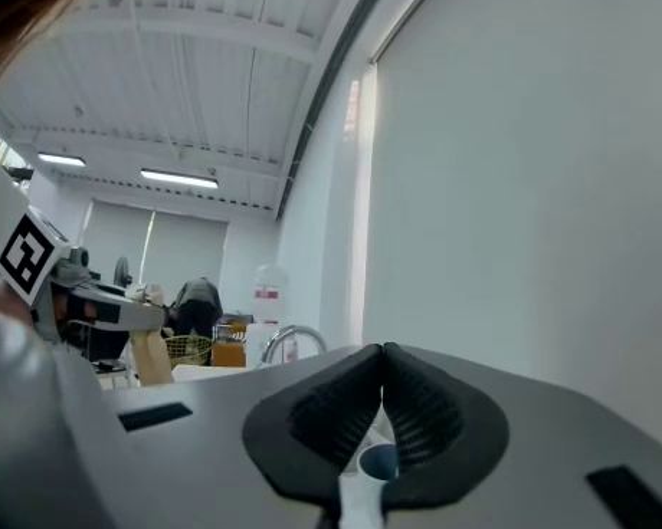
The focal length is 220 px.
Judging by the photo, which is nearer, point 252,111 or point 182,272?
point 252,111

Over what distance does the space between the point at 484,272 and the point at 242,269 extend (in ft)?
16.75

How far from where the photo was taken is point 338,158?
914mm

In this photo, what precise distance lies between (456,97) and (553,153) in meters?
0.36

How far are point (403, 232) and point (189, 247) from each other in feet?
17.98

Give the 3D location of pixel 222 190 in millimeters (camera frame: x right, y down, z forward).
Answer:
(-2294, -1456, 4264)

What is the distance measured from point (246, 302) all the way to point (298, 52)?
182.21 inches

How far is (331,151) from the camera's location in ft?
3.26

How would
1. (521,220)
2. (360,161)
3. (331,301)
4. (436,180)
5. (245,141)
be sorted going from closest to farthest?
(521,220) < (436,180) < (331,301) < (360,161) < (245,141)

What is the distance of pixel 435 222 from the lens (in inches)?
19.39

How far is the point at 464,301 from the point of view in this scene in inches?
15.26

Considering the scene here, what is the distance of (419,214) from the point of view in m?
0.56

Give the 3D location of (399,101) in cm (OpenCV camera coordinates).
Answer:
(26.4, -69.5, 73.5)

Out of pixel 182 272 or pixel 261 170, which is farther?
pixel 182 272

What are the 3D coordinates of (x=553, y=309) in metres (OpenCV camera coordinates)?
(0.316, 0.080, 0.215)

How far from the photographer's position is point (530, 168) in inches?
9.86

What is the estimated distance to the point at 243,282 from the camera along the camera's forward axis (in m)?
4.89

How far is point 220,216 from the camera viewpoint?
492.5 centimetres

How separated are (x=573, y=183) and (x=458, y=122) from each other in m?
0.35

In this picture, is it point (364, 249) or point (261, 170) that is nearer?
point (364, 249)

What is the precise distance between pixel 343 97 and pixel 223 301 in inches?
188.39

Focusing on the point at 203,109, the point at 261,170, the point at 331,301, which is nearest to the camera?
the point at 331,301

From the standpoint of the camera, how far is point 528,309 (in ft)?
0.83
